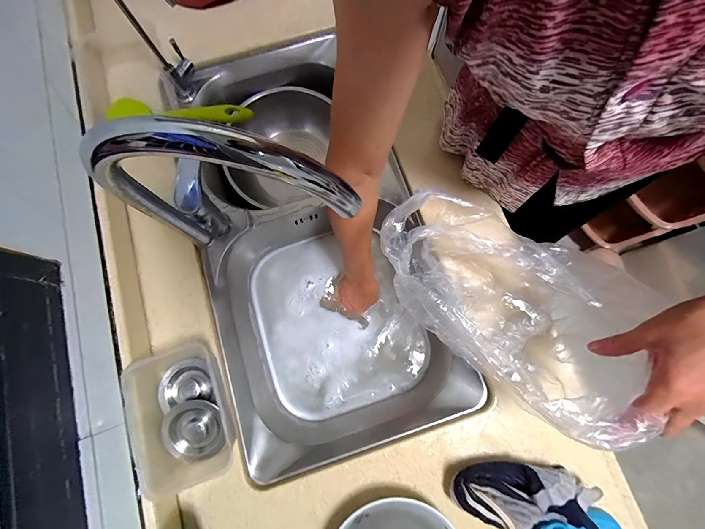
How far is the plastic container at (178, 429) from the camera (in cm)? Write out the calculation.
Edge pixels: (163, 349), (193, 486)
Actual span: about 19.0 cm
Apparent span = sqrt((193 - 163)^2 + (486 - 349)^2) = 140 px
Focal length: about 310 px
Distance = focal length * actual span / apparent span = 310 * 19.0 / 140 = 42.1 cm
